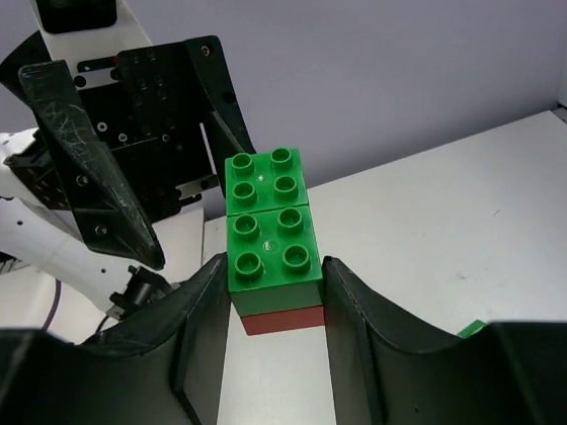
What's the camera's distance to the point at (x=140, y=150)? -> ~0.232 m
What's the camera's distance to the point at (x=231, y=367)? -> ~0.585 m
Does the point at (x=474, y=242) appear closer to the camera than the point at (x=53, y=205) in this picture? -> No
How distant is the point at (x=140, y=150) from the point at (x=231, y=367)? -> ~0.441 m
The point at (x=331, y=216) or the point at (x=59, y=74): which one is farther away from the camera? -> The point at (x=331, y=216)
